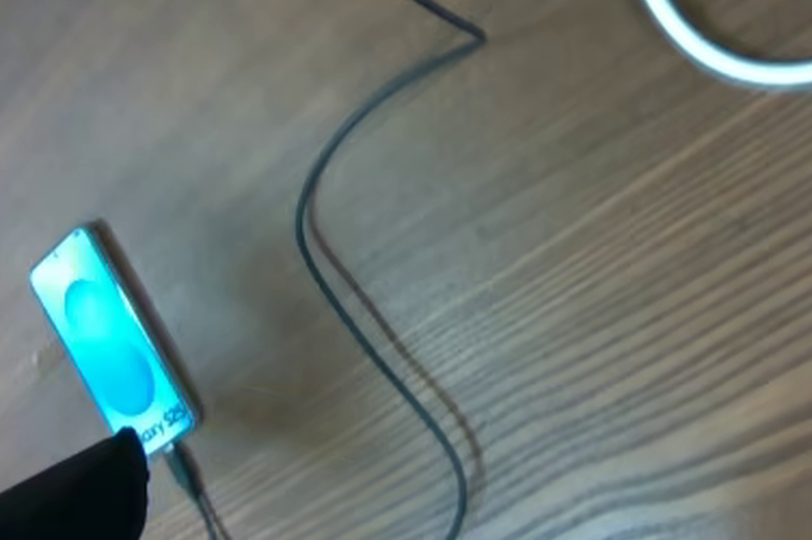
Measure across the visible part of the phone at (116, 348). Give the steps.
Physical size ≈ 14.4 cm
Endpoints: (59, 245), (169, 444)
Size in the image = sqrt((169 - 59)^2 + (444 - 245)^2) = 227 px
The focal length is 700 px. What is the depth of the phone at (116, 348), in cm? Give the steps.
Distance = focal length * physical size / size in the image = 700 * 14.4 / 227 = 44.4 cm
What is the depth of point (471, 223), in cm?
35.0
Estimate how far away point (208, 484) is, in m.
0.431
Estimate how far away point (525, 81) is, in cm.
33.3
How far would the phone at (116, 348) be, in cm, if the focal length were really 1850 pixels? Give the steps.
Distance = focal length * physical size / size in the image = 1850 * 14.4 / 227 = 117.4 cm
